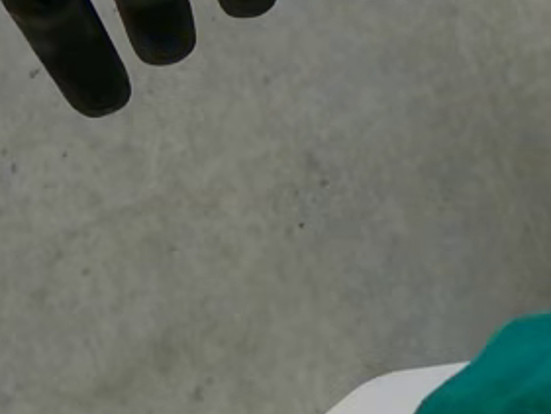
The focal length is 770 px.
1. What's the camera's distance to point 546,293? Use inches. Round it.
51 inches
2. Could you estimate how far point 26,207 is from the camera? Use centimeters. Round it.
71 centimeters
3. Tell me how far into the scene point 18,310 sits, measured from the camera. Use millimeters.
686 millimeters
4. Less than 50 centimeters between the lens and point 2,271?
no
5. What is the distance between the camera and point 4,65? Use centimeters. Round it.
73 centimeters
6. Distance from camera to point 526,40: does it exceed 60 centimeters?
yes
